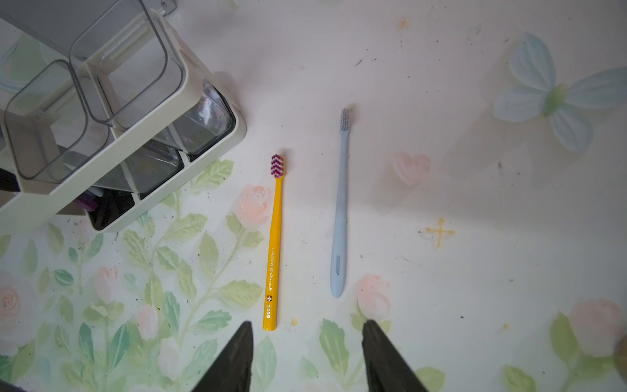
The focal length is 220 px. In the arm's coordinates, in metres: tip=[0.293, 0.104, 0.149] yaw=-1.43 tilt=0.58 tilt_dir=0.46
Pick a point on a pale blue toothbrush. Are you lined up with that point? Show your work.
Pale blue toothbrush: pixel (338, 253)
Going straight down, the gripper lands at: (335, 268)
Error right in the image ≈ 0.004 m
Error up in the image ≈ 0.013 m
Image right, in the arm's axes = (cos(yaw), sin(yaw)) = (cos(-1.43), sin(-1.43)) = (0.140, -0.990)
Image up, in the arm's axes = (-sin(yaw), cos(yaw)) = (0.990, 0.140)
Move = error right * image right + error up * image up = 0.004 * (0.140, -0.990) + 0.013 * (0.990, 0.140) = (0.013, -0.002) m
New position = tip + move = (0.293, 0.104) + (0.013, -0.002) = (0.306, 0.102) m
Distance to move = sqrt(0.013^2 + (-0.002)^2) = 0.013 m
Lined up (within 0.02 m)? 0.013 < 0.02, so yes
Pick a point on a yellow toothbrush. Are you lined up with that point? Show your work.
Yellow toothbrush: pixel (277, 169)
Going straight down, the gripper lands at: (335, 268)
Error right in the image ≈ -0.061 m
Error up in the image ≈ 0.098 m
Image right, in the arm's axes = (cos(yaw), sin(yaw)) = (cos(-1.43), sin(-1.43)) = (0.140, -0.990)
Image up, in the arm's axes = (-sin(yaw), cos(yaw)) = (0.990, 0.140)
Move = error right * image right + error up * image up = -0.061 * (0.140, -0.990) + 0.098 * (0.990, 0.140) = (0.088, 0.074) m
New position = tip + move = (0.293, 0.104) + (0.088, 0.074) = (0.381, 0.178) m
Distance to move = sqrt(0.088^2 + 0.074^2) = 0.115 m
Lined up (within 0.02 m)? 0.115 >= 0.02, so no
